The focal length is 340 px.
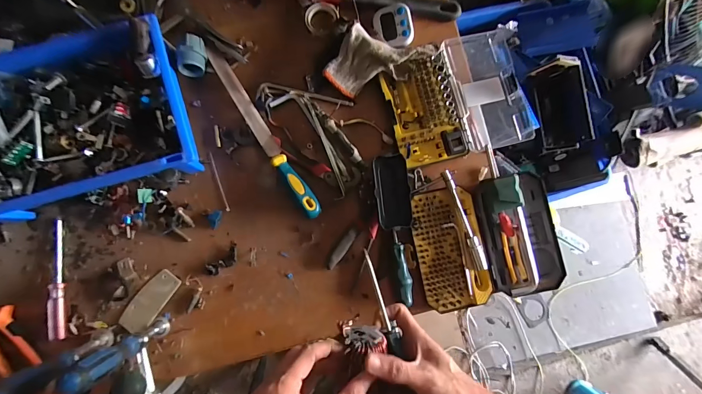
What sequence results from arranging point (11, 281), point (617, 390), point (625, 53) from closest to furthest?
point (11, 281) → point (625, 53) → point (617, 390)

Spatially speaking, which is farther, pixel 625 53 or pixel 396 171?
pixel 625 53

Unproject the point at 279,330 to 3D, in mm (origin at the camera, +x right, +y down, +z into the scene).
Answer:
(-109, 203, 518)

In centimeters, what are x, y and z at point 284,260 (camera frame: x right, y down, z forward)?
(-10.3, 9.8, 52.7)

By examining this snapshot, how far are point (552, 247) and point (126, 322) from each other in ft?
2.169

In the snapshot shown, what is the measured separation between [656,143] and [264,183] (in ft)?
3.823

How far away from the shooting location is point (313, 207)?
50.7 centimetres

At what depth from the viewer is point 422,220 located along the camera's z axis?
0.528 m

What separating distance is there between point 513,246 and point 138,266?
580 mm

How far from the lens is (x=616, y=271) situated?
1.315 m

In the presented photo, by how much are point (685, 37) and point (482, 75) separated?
0.943m

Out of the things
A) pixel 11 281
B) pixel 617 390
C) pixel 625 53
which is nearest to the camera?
pixel 11 281

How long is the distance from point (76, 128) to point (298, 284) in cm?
37.8

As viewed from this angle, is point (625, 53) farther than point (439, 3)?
Yes

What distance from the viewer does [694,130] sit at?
1.015 meters

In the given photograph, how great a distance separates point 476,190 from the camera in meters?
0.539

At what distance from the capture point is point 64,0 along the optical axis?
20.16 inches

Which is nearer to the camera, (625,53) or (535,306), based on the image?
(625,53)

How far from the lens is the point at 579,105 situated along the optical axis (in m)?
0.911

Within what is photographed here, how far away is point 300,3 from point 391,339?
0.511 m

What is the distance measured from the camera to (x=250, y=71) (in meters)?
0.549

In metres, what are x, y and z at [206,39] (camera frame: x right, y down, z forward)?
(-0.229, -0.249, 0.540)

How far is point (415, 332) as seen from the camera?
370mm
